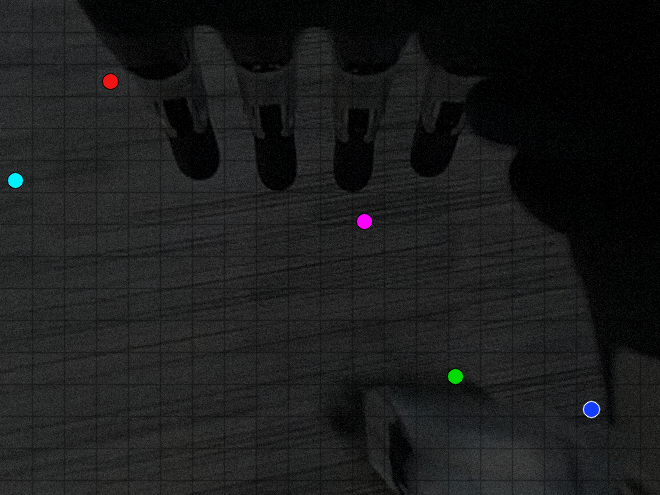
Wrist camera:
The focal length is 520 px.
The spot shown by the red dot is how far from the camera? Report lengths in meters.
0.659 metres
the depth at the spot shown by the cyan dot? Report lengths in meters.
0.639 metres
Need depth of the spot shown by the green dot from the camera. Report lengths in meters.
0.600 metres
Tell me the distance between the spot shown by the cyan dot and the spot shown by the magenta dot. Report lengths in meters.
0.407 metres
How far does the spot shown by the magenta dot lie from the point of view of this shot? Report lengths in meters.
0.633 metres
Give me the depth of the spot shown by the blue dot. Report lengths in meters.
0.594 metres
